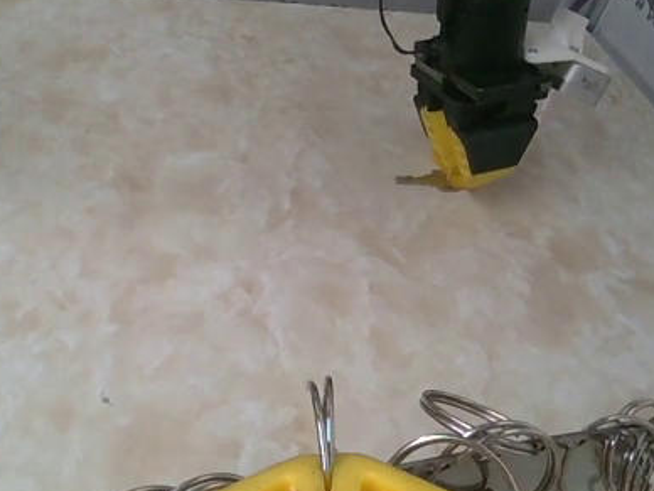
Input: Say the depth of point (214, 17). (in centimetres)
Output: 62.5 cm
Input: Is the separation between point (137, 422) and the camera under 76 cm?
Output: yes
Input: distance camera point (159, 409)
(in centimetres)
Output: 34.5 cm
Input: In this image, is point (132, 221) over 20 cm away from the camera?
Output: yes
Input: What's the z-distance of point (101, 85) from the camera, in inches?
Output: 20.5 in
